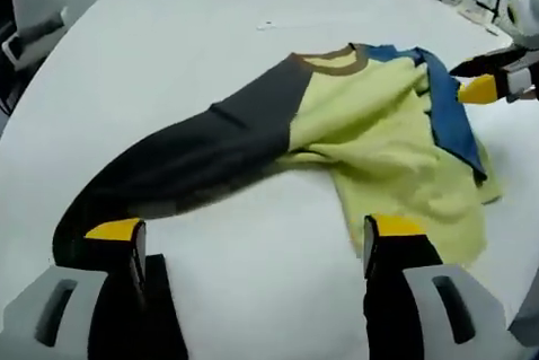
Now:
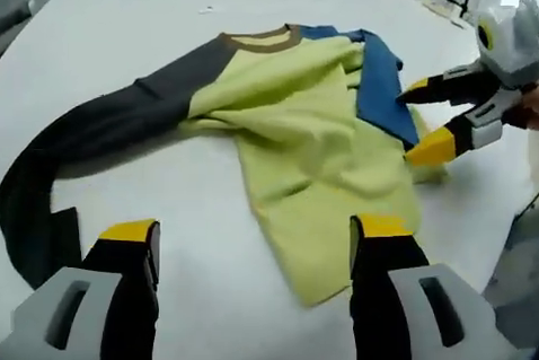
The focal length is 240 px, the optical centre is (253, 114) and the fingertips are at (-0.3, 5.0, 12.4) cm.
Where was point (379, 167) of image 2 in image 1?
[455, 193]
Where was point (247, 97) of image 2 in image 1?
[339, 127]
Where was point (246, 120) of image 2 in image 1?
[345, 153]
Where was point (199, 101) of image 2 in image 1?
[297, 132]
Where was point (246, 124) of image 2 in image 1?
[344, 158]
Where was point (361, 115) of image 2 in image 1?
[439, 143]
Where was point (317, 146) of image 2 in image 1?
[413, 178]
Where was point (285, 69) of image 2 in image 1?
[369, 96]
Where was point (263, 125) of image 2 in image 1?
[366, 160]
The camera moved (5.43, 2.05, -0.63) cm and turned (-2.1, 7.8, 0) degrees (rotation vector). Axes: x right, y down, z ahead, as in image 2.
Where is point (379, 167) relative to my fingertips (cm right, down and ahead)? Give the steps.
Match in image 1: (455, 193)
Lens distortion: too large to triangulate
Depth ≈ 19.1 cm
Right of the camera ≈ 11.4 cm
Down from the camera ≈ 4.8 cm
From the fingertips = (right, down, depth) - fingertips = (11.4, 4.8, 19.1) - (-0.3, 5.0, 12.4) = (11.7, -0.2, 6.7) cm
Between the fingers? no
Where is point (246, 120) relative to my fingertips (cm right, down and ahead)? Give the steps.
Match in image 1: (345, 153)
Lens distortion: too large to triangulate
Depth ≈ 19.3 cm
Right of the camera = (x - centre x) * depth / focal length = (246 - 253) * 19.3 / 240 = -0.6 cm
Down from the camera = (y - centre y) * depth / focal length = (120 - 114) * 19.3 / 240 = 0.5 cm
From the fingertips = (right, down, depth) - fingertips = (-0.6, 0.5, 19.3) - (-0.3, 5.0, 12.4) = (-0.3, -4.5, 6.9) cm
Between the fingers? no
